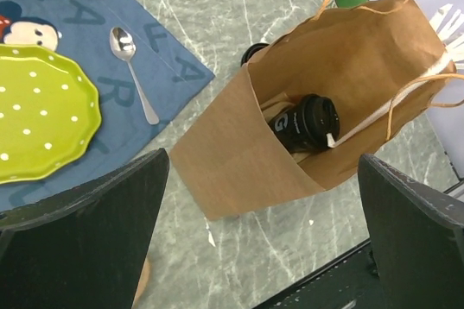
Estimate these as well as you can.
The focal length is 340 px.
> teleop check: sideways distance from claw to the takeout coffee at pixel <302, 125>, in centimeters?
Roughly 4.4 cm to the right for the takeout coffee at pixel <302, 125>.
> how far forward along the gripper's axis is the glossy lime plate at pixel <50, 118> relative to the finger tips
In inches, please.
Close to 8.2 in.
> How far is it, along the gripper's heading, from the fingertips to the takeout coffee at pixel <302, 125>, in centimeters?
23.7 cm ahead.
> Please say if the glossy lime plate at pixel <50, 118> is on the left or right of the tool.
It's left for the glossy lime plate at pixel <50, 118>.
